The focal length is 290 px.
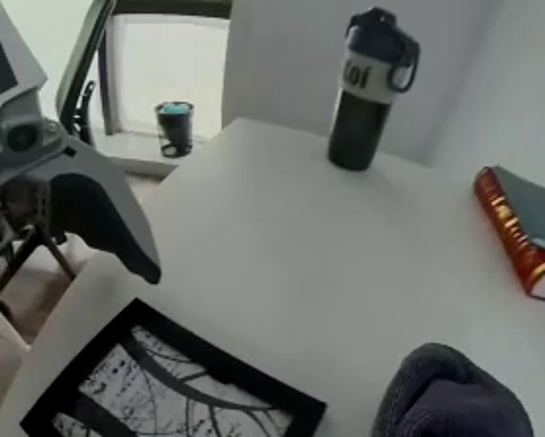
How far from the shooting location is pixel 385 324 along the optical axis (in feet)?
0.711

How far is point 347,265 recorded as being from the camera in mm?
273

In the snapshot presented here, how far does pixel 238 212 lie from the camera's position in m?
0.334

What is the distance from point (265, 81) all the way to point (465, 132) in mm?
910

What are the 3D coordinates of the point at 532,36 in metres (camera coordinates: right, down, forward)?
(0.678, -0.612, 0.630)

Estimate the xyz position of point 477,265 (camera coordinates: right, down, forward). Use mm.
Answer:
(232, 46, 284)

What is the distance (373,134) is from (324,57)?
105.7 centimetres

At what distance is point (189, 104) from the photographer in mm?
1936

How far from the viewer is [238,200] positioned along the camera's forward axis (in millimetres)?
351

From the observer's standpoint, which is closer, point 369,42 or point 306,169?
point 369,42

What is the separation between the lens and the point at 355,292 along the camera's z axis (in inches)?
9.63

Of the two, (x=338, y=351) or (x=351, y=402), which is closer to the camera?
(x=351, y=402)

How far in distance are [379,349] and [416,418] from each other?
12.0 centimetres

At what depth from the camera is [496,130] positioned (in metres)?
0.743

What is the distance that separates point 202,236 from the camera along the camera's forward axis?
0.301 m

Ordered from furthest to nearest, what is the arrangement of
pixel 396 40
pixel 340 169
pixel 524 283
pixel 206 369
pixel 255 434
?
pixel 340 169, pixel 396 40, pixel 524 283, pixel 206 369, pixel 255 434

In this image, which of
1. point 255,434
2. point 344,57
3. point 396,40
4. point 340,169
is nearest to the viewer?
point 255,434

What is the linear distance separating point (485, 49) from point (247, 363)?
1388mm

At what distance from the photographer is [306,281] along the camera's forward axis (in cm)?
25.5

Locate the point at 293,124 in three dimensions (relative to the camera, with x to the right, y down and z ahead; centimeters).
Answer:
(8.4, -45.4, 149.8)

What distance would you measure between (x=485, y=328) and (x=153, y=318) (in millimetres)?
278

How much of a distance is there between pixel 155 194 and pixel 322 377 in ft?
0.889

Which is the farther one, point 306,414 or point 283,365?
point 283,365
